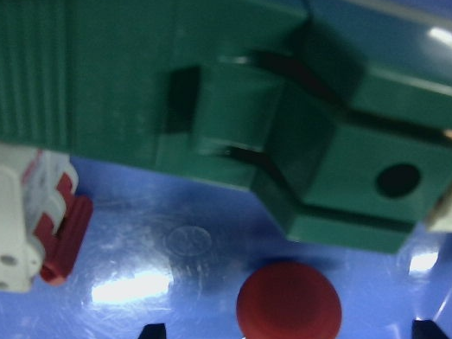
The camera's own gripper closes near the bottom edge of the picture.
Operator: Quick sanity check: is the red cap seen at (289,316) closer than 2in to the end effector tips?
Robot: yes
